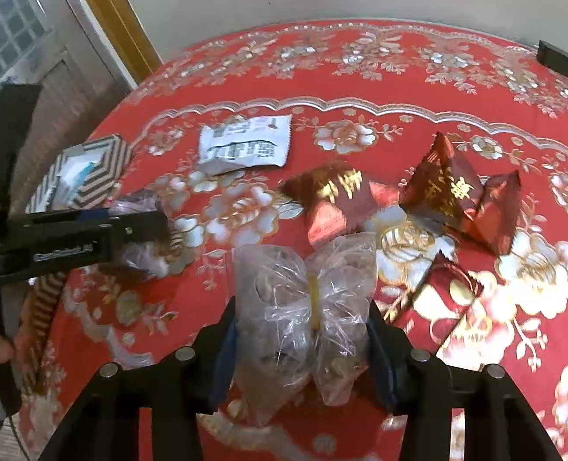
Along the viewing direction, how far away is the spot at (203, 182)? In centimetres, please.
22

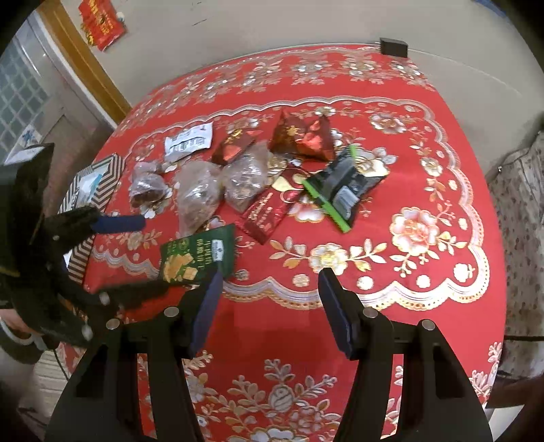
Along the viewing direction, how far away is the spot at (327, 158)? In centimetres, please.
21

